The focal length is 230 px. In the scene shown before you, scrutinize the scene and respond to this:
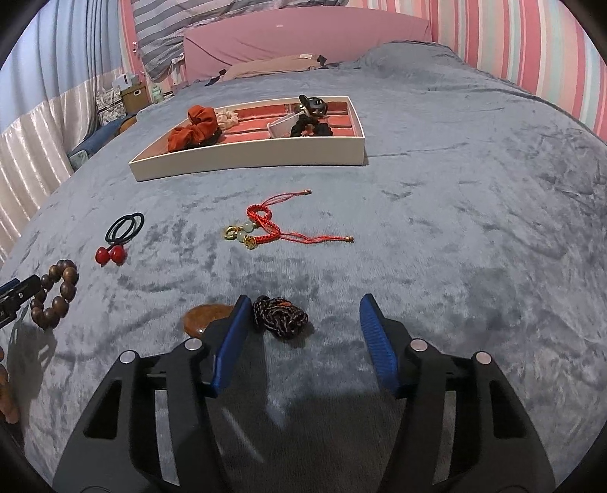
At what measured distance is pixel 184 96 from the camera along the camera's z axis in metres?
0.947

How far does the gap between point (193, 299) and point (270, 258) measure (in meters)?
0.060

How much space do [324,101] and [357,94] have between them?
0.243 meters

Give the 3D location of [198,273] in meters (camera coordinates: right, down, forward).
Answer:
(-0.074, 0.023, 0.152)

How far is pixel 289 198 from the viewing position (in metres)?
0.206

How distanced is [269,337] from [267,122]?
0.379 meters

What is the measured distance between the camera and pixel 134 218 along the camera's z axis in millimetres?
210

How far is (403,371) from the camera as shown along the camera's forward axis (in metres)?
0.064

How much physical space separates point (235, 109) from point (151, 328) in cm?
44.4

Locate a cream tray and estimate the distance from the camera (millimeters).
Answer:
(247,161), 254 millimeters

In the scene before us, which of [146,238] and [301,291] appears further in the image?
[146,238]

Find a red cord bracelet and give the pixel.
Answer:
[266, 224]

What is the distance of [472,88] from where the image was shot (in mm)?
412

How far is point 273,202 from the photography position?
0.203 metres

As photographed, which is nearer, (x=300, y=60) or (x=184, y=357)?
(x=184, y=357)

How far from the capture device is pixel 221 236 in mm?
178

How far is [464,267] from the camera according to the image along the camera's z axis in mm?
138

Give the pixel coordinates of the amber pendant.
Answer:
[205,319]

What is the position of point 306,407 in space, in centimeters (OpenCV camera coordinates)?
(0.2, 8.1, 9.4)

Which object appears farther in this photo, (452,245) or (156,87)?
(156,87)

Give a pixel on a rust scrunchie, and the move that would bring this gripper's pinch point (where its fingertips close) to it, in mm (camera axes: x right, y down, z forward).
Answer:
(194, 131), offset (-169, -205, 174)
